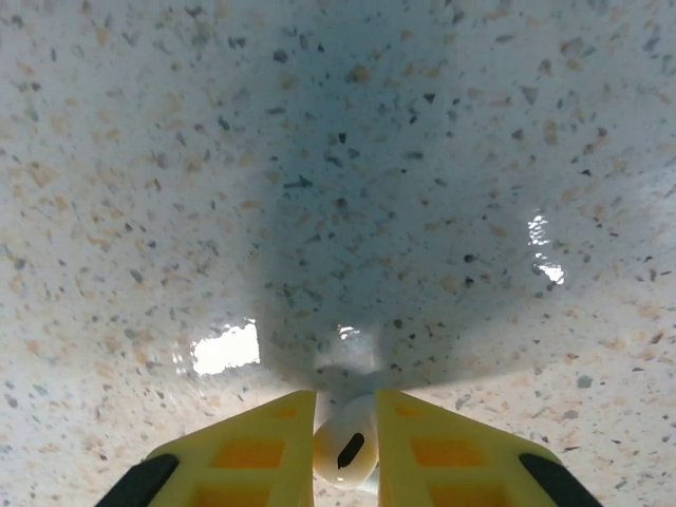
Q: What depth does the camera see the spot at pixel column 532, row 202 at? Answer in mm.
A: about 80 mm
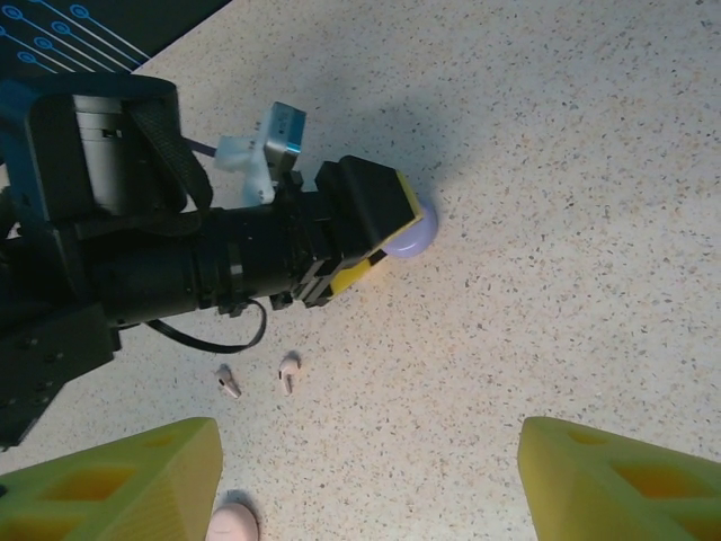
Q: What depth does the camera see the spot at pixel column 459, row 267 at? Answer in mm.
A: about 325 mm
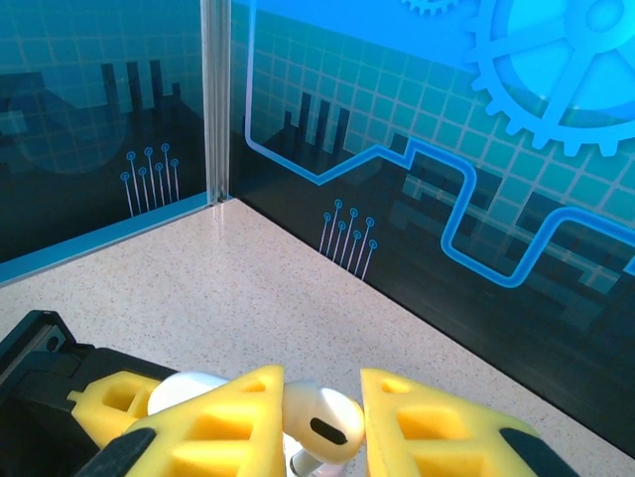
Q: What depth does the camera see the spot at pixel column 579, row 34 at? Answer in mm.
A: about 415 mm
